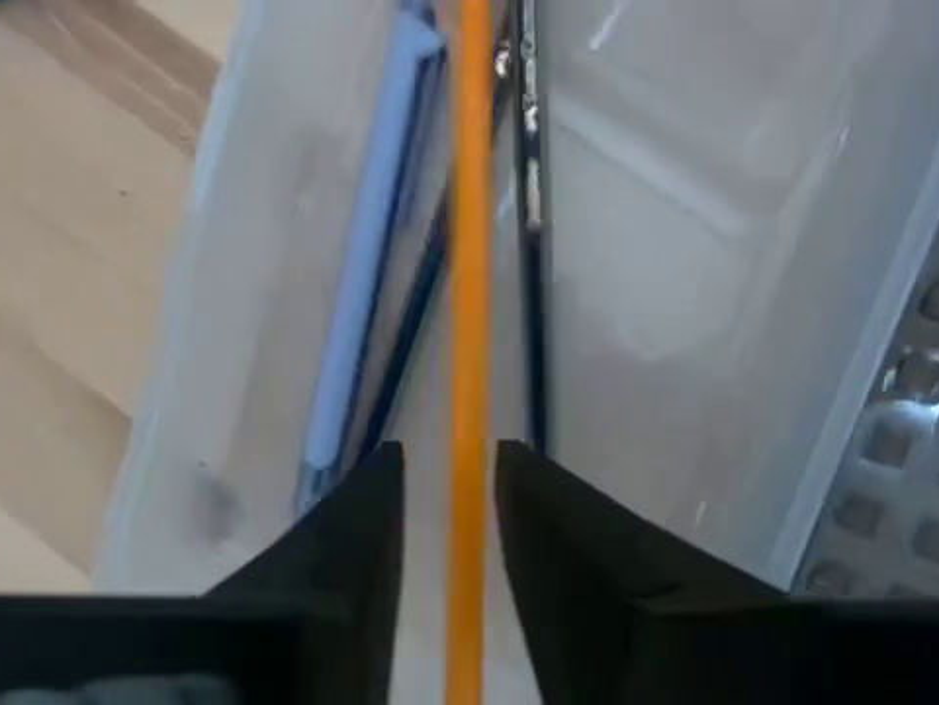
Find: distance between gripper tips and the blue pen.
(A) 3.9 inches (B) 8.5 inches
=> A
